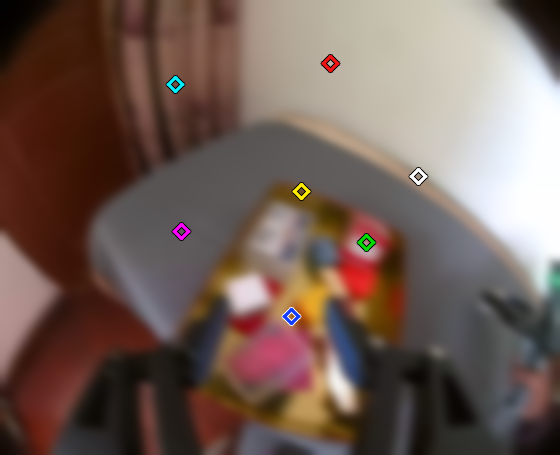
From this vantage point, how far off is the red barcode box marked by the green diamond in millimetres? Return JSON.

{"answer_mm": 213}

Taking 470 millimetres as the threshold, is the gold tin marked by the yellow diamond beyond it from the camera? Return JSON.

{"answer": false}

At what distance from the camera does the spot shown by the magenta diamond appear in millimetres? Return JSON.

{"answer_mm": 259}

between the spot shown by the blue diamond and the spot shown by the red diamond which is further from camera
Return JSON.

{"answer": "spot shown by the red diamond"}

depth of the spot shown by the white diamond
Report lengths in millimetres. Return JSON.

{"answer_mm": 462}

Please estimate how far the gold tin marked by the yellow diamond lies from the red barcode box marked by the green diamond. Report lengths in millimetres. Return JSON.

{"answer_mm": 97}

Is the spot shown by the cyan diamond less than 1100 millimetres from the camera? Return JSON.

{"answer": true}

